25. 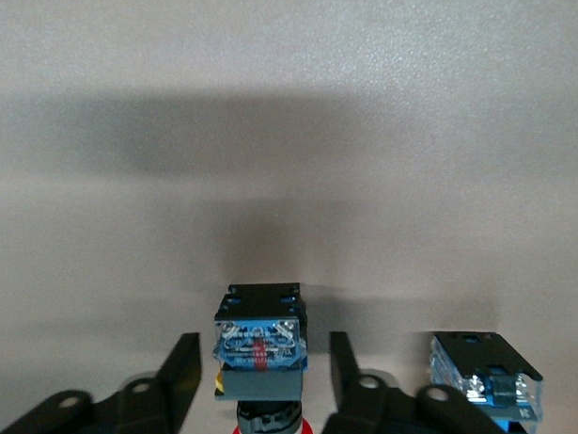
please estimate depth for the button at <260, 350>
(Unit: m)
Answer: 0.134
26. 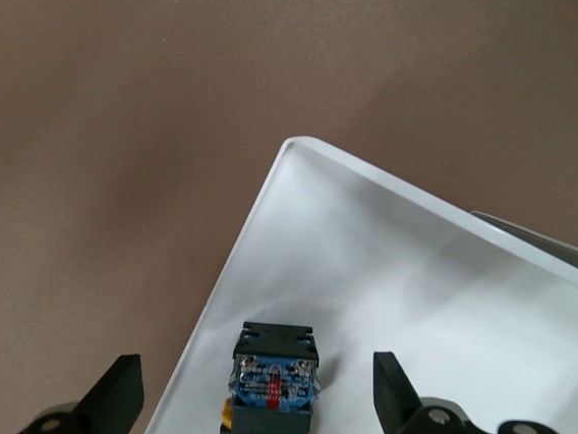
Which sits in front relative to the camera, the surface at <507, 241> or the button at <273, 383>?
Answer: surface at <507, 241>
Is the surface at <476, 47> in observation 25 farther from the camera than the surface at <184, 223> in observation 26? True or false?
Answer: false
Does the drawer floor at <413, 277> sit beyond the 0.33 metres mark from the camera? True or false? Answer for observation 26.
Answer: false
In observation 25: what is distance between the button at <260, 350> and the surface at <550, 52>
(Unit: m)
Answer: 0.146
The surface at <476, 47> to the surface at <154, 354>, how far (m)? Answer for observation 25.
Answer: 0.184
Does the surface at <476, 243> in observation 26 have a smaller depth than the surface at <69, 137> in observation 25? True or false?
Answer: false
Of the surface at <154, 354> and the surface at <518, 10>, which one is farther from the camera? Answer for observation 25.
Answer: surface at <154, 354>
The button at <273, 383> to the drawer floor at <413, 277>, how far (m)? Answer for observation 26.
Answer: 0.077
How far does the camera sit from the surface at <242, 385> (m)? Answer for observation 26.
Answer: 0.157
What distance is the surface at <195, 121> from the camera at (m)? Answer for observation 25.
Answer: 0.136
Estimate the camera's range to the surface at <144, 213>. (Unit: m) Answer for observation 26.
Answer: 0.315
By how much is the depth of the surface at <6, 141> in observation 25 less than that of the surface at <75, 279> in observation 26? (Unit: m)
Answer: 0.184
